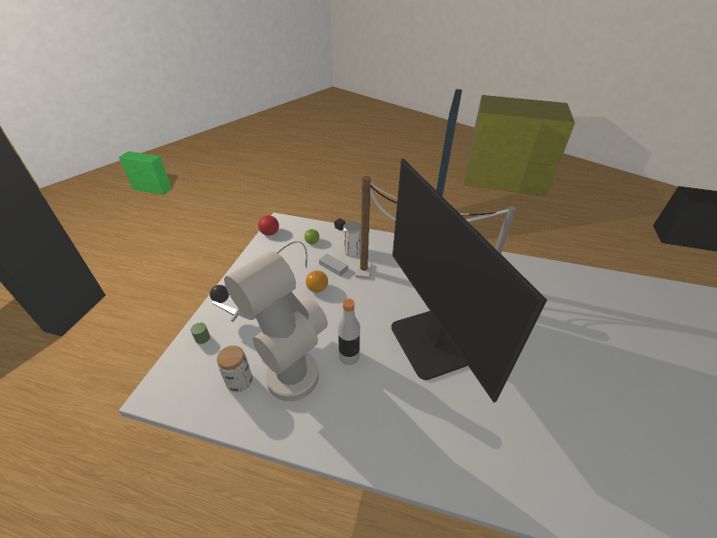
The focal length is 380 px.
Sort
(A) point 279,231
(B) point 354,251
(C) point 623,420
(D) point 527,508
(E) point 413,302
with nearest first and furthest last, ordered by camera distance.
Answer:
(D) point 527,508
(C) point 623,420
(E) point 413,302
(B) point 354,251
(A) point 279,231

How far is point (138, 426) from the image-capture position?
167.7 cm

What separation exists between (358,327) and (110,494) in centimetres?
128.7

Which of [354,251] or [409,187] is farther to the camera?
[354,251]

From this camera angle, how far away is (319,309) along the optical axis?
1.056 metres

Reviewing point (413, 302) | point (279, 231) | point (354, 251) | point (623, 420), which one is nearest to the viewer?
point (623, 420)

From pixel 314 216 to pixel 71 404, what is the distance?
5.955 ft

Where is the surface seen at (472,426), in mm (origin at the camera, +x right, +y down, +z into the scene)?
(290, 399, 966)

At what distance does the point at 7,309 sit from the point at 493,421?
263.6cm

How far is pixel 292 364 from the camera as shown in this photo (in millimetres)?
951

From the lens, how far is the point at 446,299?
970mm

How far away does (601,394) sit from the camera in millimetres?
1036

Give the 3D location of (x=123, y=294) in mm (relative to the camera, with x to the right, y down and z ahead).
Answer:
(-1400, 152, 2265)

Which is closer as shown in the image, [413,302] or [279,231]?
[413,302]

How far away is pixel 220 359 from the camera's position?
0.964m

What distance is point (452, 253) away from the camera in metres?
0.891

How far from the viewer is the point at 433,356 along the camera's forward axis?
1109mm

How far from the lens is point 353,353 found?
41.87 inches

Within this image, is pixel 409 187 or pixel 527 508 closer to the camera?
pixel 527 508

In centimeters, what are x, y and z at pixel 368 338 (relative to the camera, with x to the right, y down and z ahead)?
(3.2, 21.3, 116.7)

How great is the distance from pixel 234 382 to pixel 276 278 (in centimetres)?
34.4

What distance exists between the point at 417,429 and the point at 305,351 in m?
0.345

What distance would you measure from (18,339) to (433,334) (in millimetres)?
2219
